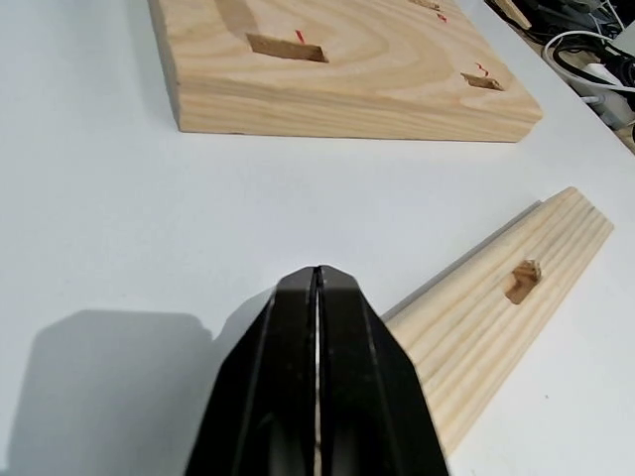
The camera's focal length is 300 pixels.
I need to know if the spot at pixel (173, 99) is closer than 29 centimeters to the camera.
yes
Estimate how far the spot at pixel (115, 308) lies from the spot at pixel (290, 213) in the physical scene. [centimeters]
6.8 centimeters
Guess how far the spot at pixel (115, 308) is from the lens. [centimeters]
8.6 centimeters
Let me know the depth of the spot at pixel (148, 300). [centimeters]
9.1 centimeters
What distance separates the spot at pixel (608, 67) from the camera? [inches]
14.2 inches
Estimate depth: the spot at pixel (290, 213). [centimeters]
12.4 centimeters
